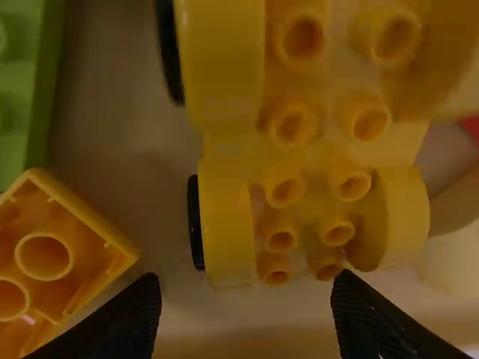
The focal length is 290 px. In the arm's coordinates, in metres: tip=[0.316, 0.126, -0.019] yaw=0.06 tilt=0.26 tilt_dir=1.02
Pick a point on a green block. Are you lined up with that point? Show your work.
Green block: pixel (26, 83)
Spot straight below the gripper: (242, 270)
Error right in the image ≈ -0.052 m
Error up in the image ≈ 0.062 m
Image right, in the arm's axes = (cos(yaw), sin(yaw)) = (cos(0.06), sin(0.06)) = (0.998, 0.060)
Image up, in the arm's axes = (-sin(yaw), cos(yaw)) = (-0.060, 0.998)
Move = error right × image right + error up × image up = -0.052 × (0.998, 0.060) + 0.062 × (-0.060, 0.998) = (-0.056, 0.059) m
New position = tip + move = (0.316, 0.126) + (-0.056, 0.059) = (0.260, 0.185) m
Distance to move = √((-0.056)² + 0.059²) = 0.081 m
Lined up (within 0.02 m)? 0.081 ≥ 0.02, so no
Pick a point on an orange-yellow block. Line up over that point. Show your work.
Orange-yellow block: pixel (45, 255)
Spot straight below the gripper: (242, 270)
Error right in the image ≈ -0.053 m
Error up in the image ≈ 0.021 m
Image right, in the arm's axes = (cos(yaw), sin(yaw)) = (cos(0.06), sin(0.06)) = (0.998, 0.060)
Image up, in the arm's axes = (-sin(yaw), cos(yaw)) = (-0.060, 0.998)
Move = error right × image right + error up × image up = -0.053 × (0.998, 0.060) + 0.021 × (-0.060, 0.998) = (-0.054, 0.018) m
New position = tip + move = (0.316, 0.126) + (-0.054, 0.018) = (0.262, 0.144) m
Distance to move = √((-0.054)² + 0.018²) = 0.057 m
Lined up already (within 0.02 m)? 0.057 ≥ 0.02, so no
